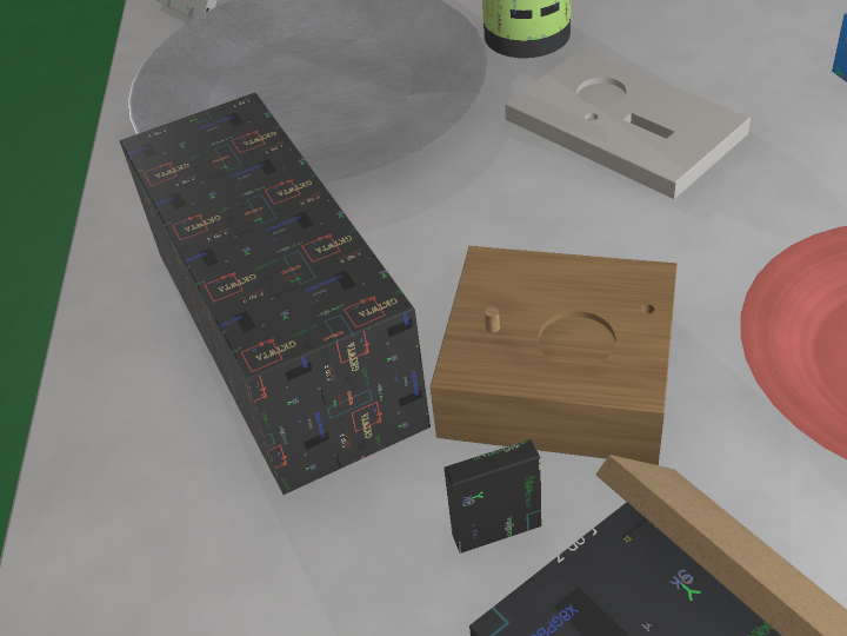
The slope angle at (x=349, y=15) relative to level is 16°.
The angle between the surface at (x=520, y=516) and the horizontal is 90°.
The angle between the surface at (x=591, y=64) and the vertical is 90°.
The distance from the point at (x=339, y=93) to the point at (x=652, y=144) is 23 cm.
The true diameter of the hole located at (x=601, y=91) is 3 cm.
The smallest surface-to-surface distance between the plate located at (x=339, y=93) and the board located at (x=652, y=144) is 2 cm.
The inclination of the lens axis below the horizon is 46°.
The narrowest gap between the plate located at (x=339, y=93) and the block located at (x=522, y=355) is 12 cm.
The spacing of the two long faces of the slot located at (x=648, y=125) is 1 cm.
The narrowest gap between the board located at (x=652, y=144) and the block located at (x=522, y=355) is 10 cm.
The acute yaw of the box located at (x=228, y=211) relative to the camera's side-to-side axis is 63°.
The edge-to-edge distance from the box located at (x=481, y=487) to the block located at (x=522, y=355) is 4 cm.
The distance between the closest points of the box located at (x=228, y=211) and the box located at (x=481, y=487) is 6 cm.
